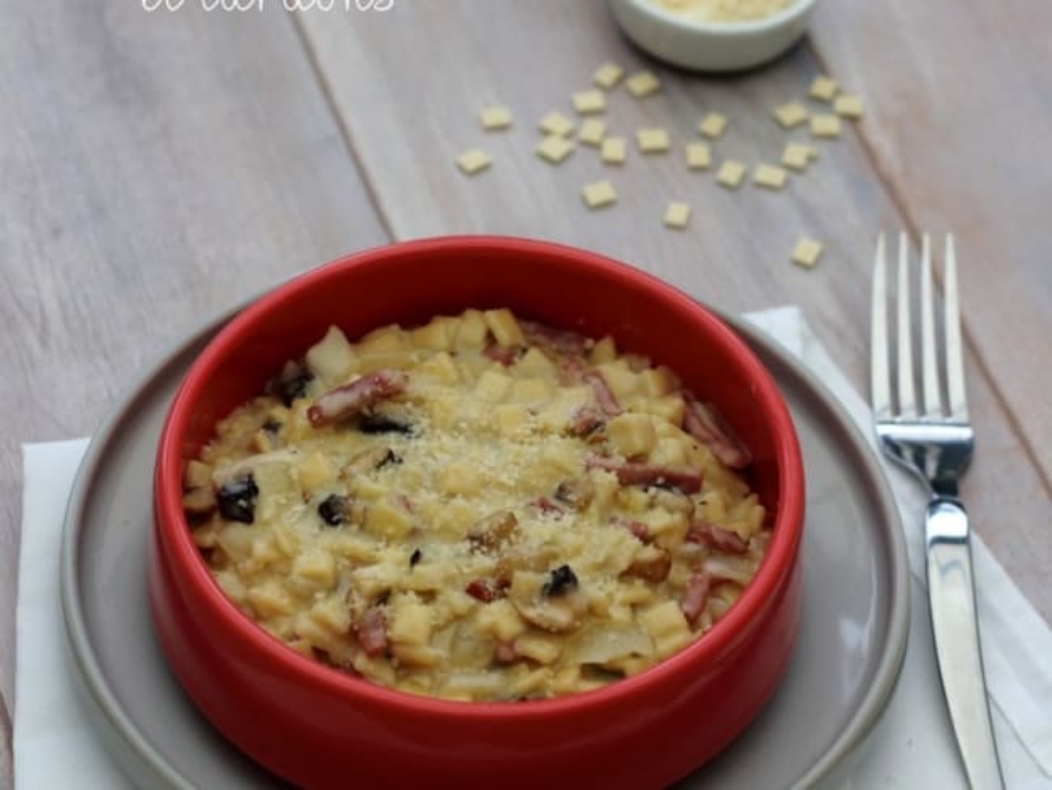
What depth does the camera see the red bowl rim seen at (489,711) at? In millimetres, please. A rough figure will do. About 510 millimetres
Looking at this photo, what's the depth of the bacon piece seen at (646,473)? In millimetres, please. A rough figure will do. About 571 millimetres
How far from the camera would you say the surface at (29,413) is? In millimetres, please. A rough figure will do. About 645 millimetres
